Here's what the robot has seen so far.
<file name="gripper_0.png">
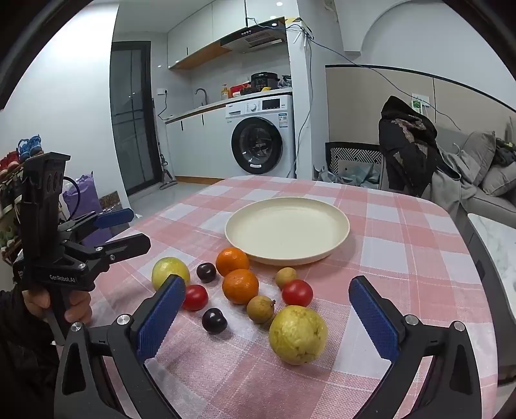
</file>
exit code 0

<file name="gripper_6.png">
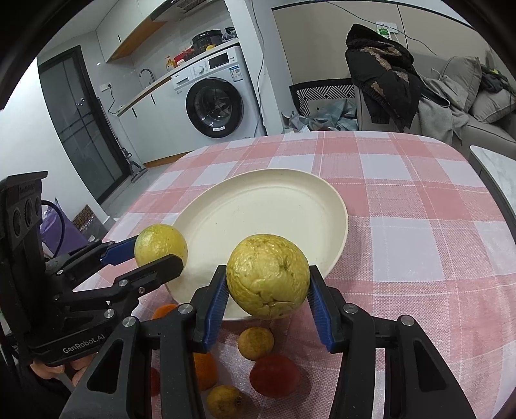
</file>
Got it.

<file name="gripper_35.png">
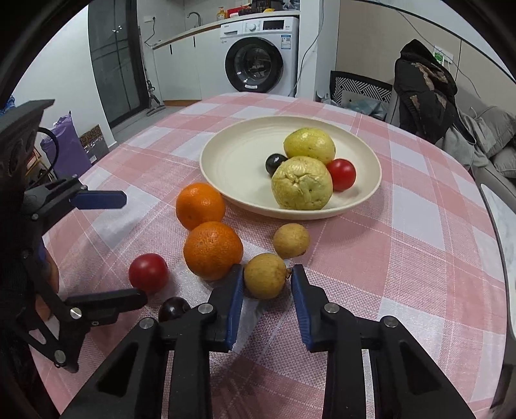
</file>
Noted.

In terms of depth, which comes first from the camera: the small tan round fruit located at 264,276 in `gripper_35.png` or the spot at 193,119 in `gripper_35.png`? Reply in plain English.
The small tan round fruit located at 264,276 in `gripper_35.png` is nearer the lens.
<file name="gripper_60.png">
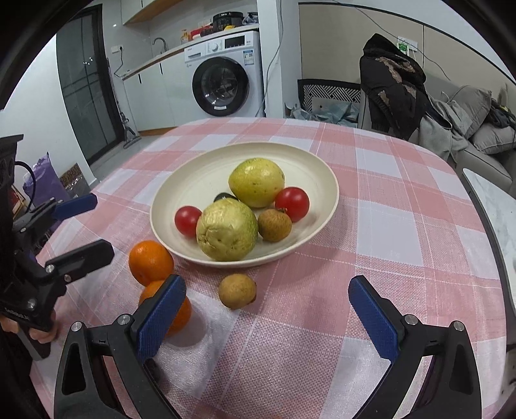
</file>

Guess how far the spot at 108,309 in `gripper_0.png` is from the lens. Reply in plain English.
0.18 m, roughly.
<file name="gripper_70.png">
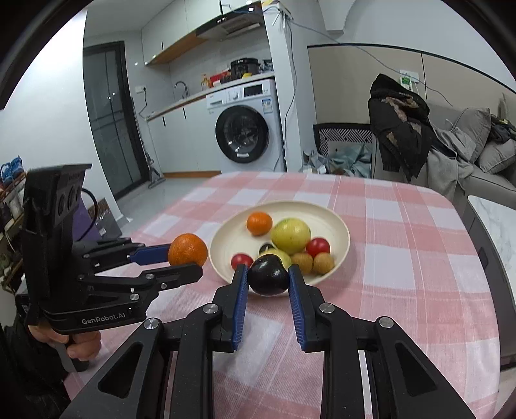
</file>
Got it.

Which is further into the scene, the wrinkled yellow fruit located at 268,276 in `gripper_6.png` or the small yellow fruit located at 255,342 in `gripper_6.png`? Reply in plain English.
The small yellow fruit is farther.
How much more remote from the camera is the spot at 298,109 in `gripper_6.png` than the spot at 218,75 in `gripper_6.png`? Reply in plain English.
Looks like 0.48 m.
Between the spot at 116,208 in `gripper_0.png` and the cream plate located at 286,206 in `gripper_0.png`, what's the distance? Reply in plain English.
That's roughly 1.54 m.
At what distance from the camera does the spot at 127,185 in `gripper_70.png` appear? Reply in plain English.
Depth: 1.91 m.
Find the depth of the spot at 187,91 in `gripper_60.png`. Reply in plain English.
I'd say 1.29 m.
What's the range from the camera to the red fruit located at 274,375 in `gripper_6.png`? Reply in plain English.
Roughly 0.09 m from the viewpoint.
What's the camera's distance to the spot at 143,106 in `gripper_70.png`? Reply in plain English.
About 1.75 m from the camera.
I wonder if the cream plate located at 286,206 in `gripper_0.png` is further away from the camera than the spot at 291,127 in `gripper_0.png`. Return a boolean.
False
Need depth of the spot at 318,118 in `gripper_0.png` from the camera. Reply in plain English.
Around 1.37 m.
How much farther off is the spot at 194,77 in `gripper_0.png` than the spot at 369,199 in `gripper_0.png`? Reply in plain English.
by 1.64 m
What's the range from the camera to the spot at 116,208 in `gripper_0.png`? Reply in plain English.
Looks like 1.25 m.
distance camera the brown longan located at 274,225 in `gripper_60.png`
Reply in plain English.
The brown longan located at 274,225 in `gripper_60.png` sits about 0.15 m away.
